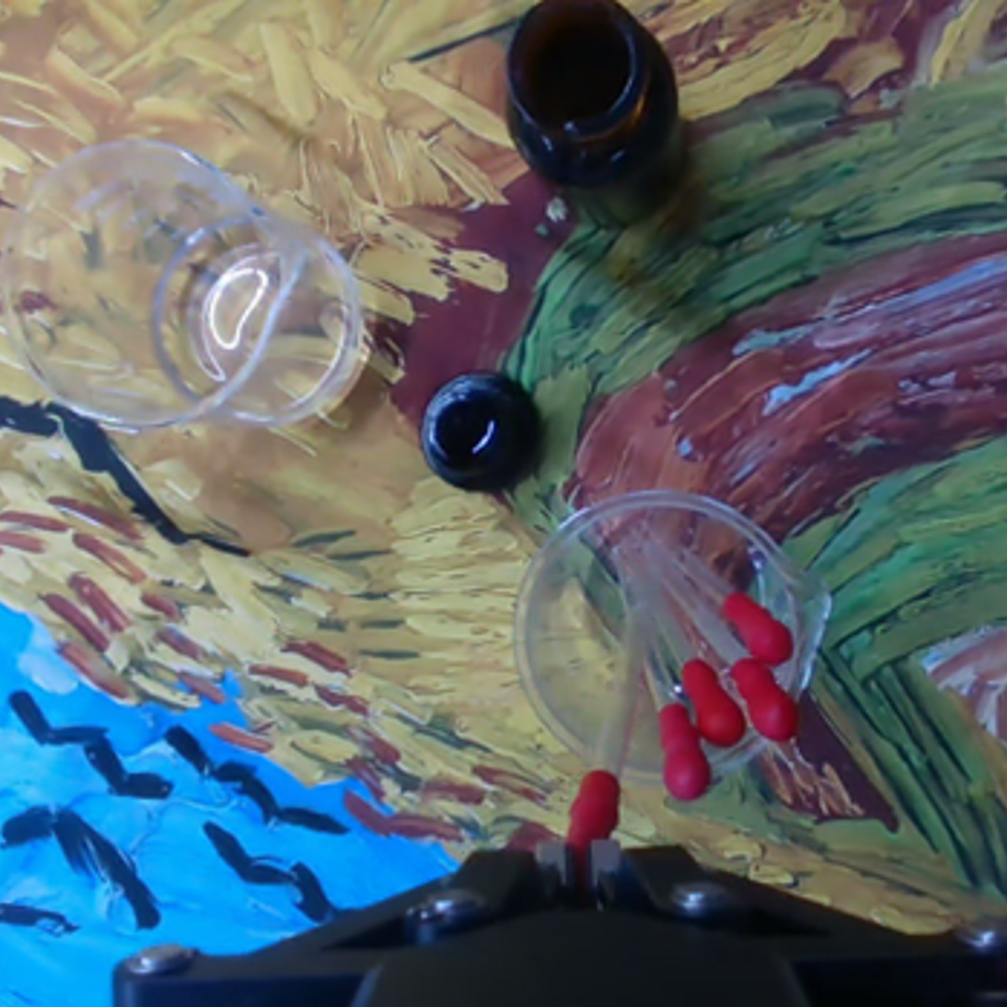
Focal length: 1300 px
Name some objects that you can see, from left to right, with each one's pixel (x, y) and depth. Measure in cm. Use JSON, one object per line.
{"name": "clear plastic cup", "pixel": [139, 284], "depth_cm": 49.7}
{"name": "black bottle cap", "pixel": [480, 431], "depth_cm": 47.0}
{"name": "brown glass bottle", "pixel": [592, 96], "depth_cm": 39.1}
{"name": "clear plastic cup", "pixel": [633, 587], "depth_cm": 48.2}

